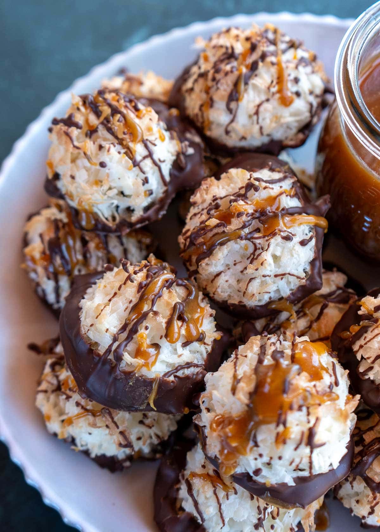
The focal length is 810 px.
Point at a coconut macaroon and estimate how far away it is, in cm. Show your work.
Position in the image: (279, 419)
Opposite edges: (261, 336), (298, 505)
Span in the image = sqrt((298 - 261)**2 + (505 - 336)**2) = 173 px
True span ~ 4.8 cm
Distance from the camera = focal length * true span / span in the image = 810 * 4.8 / 173 = 22.5 cm
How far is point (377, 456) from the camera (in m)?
0.243
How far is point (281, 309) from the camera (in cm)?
25.4
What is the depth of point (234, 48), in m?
0.281
